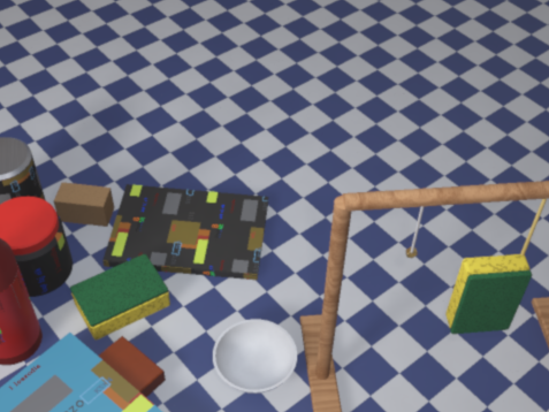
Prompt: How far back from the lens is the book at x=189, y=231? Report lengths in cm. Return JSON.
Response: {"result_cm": 101.1}

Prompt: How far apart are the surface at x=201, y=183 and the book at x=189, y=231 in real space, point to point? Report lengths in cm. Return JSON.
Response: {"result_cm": 9.8}

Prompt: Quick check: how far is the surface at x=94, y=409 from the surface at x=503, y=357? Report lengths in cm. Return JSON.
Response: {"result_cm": 46.1}

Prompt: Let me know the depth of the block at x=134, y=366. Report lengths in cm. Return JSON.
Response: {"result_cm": 86.5}

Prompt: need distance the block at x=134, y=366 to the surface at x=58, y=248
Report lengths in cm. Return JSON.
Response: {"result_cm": 16.8}

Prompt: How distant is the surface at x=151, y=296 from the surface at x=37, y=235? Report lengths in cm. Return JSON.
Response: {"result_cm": 14.5}

